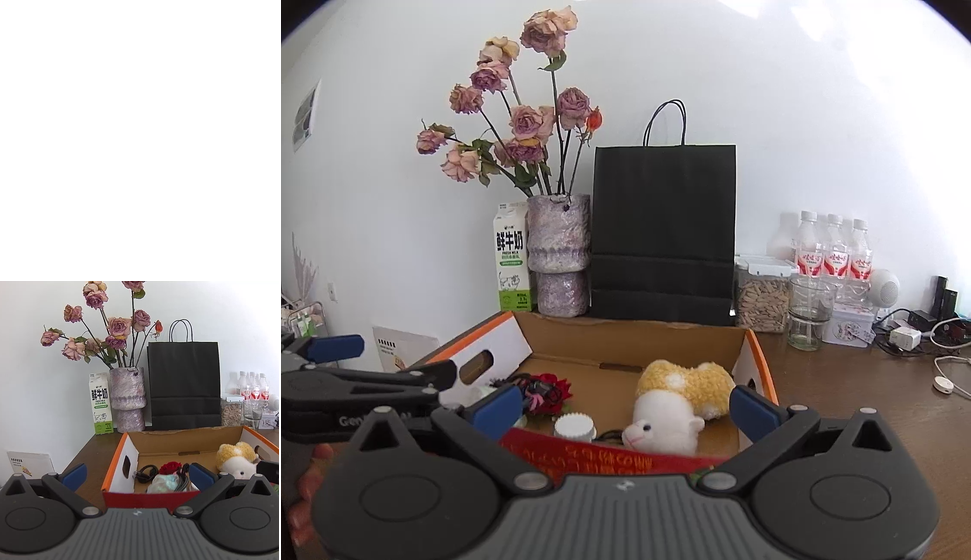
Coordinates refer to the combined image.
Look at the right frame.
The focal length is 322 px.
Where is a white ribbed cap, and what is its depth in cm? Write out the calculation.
Pixel: (575, 427)
Opposite edges: (554, 424), (596, 429)
Apparent size = √((596 − 554)² + (429 − 424)²) = 42 px
Real size ≈ 4.0 cm
Depth = focal length × real size / apparent size = 322 × 4.0 / 42 = 30.7 cm
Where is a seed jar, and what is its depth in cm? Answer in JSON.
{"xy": [762, 297], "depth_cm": 52.5}
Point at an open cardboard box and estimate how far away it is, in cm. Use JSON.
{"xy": [635, 340], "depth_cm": 41.4}
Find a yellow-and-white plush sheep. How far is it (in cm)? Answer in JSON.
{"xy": [678, 409], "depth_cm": 26.2}
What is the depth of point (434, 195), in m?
0.745
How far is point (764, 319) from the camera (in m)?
0.538
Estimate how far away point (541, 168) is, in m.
0.508
